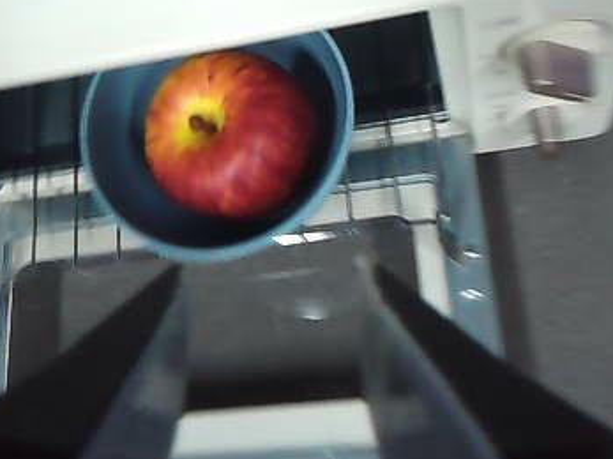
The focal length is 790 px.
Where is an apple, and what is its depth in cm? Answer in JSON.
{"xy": [228, 122], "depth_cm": 32.1}
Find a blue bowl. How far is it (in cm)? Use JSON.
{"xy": [119, 96], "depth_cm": 33.9}
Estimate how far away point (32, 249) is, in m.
0.451
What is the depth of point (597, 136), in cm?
42.9
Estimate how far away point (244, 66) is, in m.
0.324
